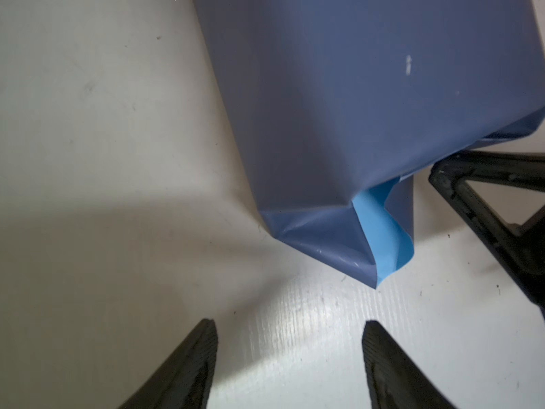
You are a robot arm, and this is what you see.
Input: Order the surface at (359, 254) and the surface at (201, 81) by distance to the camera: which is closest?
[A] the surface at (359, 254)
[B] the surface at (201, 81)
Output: B
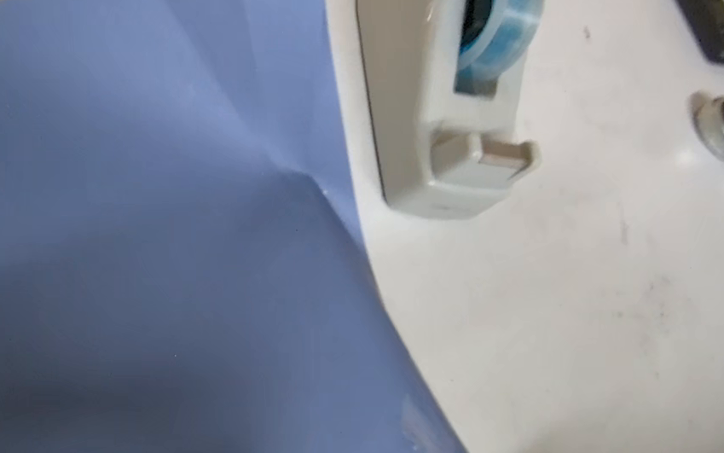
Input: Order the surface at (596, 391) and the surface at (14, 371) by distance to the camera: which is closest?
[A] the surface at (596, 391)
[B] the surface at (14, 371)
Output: B
